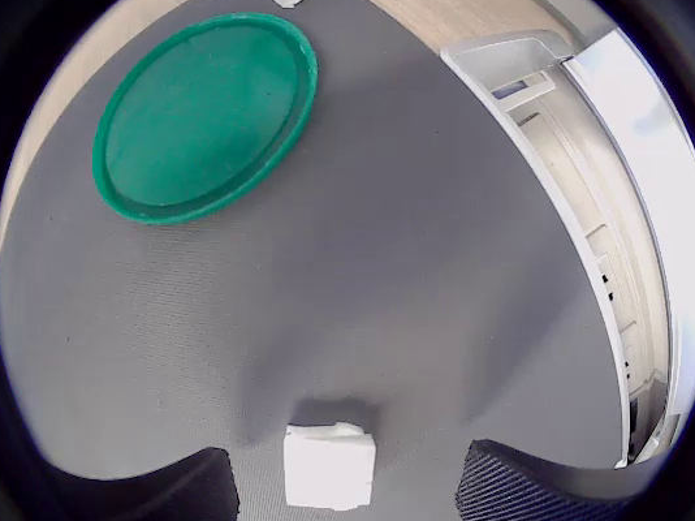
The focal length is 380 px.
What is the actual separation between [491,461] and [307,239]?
0.246ft

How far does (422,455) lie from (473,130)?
0.103 metres

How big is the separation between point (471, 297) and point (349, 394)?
0.043 metres

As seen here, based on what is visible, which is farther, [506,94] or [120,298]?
[506,94]

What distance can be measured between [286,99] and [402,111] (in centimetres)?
3.5

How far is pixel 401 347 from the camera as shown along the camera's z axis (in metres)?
0.097

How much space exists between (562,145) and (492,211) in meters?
0.150

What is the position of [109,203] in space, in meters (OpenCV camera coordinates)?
(-0.077, -0.019, 0.088)

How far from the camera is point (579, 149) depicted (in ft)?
0.603

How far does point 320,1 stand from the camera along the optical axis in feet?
0.349

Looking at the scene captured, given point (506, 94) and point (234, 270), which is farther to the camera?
point (506, 94)

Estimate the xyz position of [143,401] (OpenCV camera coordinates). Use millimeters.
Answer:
(-66, 44, 89)

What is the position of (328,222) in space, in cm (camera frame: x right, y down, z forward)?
(-0.5, -1.0, 9.9)

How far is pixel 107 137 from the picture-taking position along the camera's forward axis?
9.2cm

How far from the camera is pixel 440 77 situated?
0.349ft

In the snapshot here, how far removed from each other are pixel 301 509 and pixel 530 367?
88 millimetres

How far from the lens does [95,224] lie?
9.2 cm

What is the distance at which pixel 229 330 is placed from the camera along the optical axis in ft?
0.308

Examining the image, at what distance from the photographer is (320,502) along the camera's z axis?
3.23 inches

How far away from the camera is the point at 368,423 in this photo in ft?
0.310
